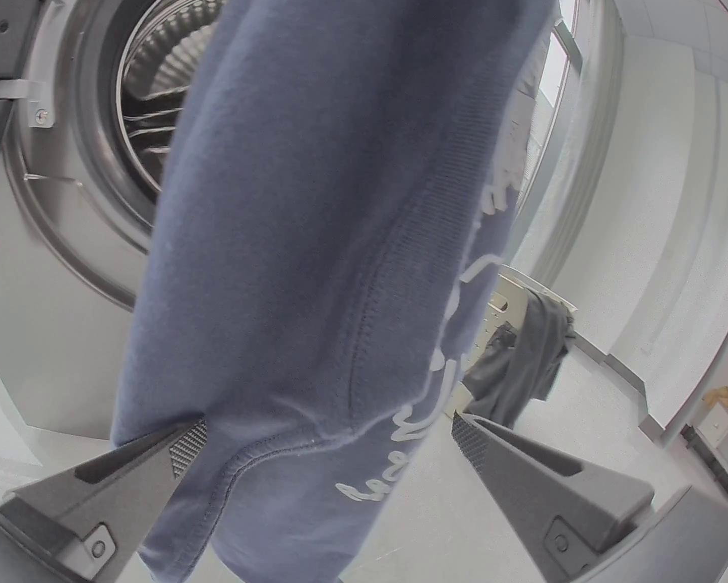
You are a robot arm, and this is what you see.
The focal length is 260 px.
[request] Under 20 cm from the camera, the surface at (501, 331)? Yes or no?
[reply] No
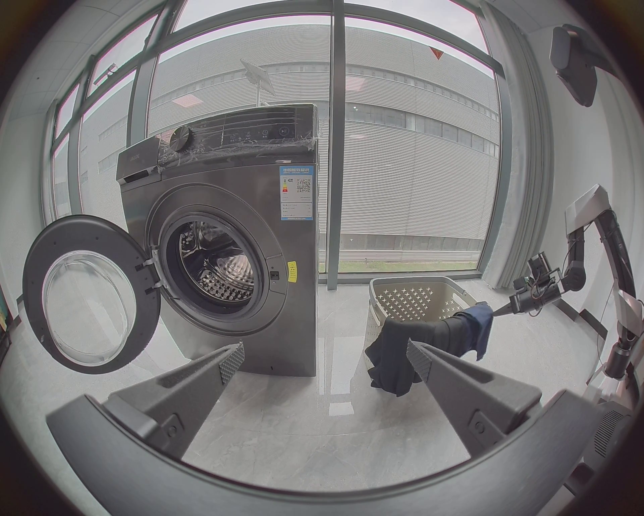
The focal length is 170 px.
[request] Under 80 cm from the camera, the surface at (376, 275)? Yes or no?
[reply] No
